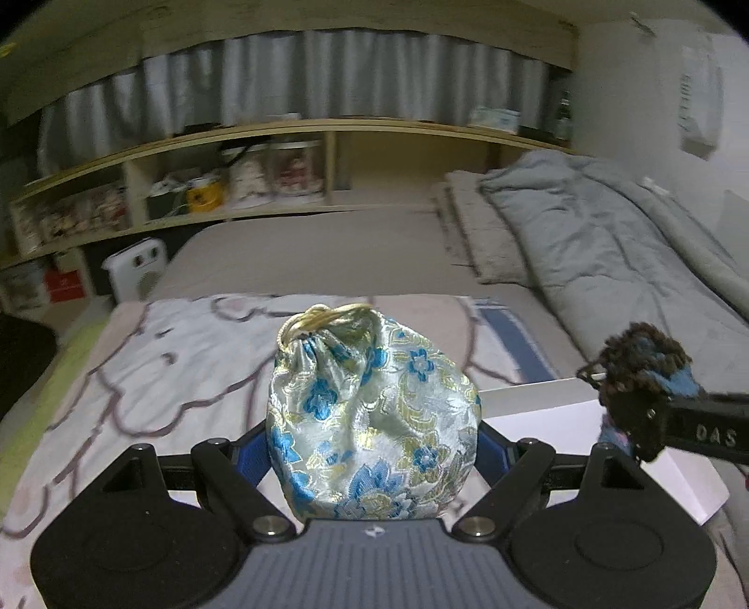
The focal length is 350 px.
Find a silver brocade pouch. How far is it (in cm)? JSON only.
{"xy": [369, 416], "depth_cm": 11.9}
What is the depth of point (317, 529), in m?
0.059
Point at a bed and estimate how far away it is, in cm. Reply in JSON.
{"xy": [299, 253], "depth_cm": 82.6}
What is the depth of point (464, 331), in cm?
56.7
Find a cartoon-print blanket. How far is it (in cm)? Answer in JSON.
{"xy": [178, 355], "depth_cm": 49.4}
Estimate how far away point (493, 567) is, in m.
0.048
